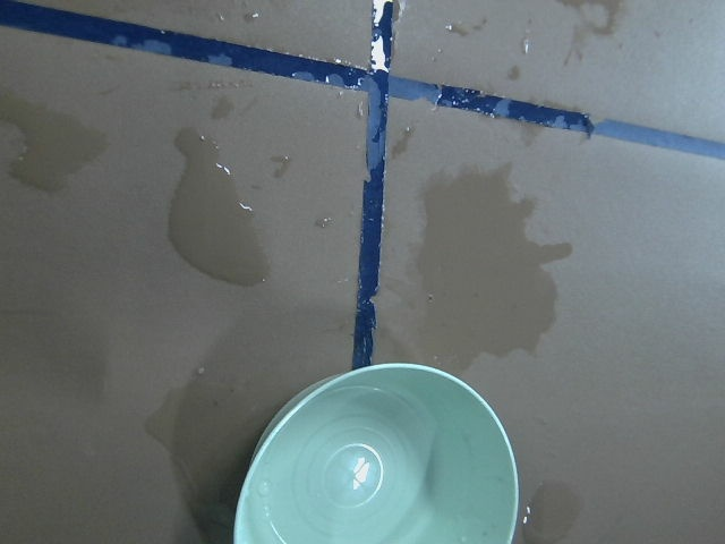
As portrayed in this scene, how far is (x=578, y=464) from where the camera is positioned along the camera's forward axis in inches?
11.41

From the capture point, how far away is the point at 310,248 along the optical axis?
235 millimetres

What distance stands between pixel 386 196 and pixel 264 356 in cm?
9.2

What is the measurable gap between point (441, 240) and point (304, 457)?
0.119m

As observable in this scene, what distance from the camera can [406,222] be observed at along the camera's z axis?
0.824ft

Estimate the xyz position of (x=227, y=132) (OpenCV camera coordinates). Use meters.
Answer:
(-0.057, -0.060, 0.222)

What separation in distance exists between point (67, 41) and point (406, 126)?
0.143 metres

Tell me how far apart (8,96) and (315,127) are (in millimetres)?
117

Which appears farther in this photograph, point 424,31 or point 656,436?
point 656,436

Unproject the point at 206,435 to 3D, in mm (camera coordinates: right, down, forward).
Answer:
(-66, 68, 222)

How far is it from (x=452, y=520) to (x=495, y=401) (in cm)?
6.2

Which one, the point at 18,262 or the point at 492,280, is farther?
the point at 492,280

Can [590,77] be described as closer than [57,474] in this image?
No

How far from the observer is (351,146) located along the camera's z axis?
0.241 m

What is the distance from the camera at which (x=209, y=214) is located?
22.0 cm

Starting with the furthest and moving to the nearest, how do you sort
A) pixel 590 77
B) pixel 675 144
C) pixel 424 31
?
pixel 675 144, pixel 590 77, pixel 424 31

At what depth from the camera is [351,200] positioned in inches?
9.51

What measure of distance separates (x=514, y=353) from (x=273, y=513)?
5.55 inches

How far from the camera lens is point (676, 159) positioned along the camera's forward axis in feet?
1.017

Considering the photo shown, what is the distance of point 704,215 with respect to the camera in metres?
0.319

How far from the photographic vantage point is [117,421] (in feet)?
0.689

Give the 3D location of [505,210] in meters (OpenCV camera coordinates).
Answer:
(0.073, -0.033, 0.270)

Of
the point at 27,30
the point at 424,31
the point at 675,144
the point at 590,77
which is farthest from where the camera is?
the point at 675,144
